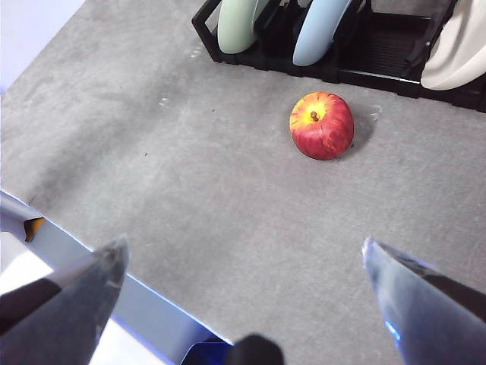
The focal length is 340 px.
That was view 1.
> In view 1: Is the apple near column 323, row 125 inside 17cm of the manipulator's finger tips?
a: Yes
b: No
b
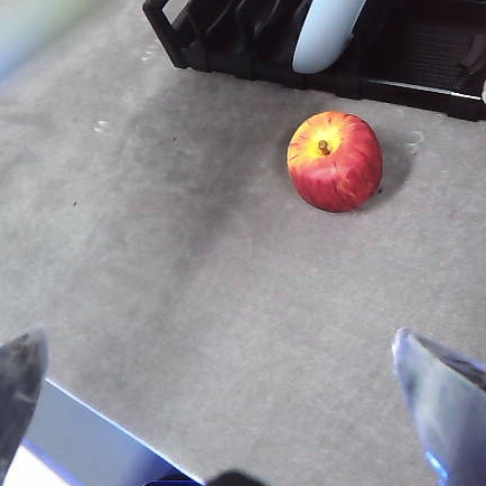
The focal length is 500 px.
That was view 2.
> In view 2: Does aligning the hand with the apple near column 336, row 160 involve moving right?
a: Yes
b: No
a
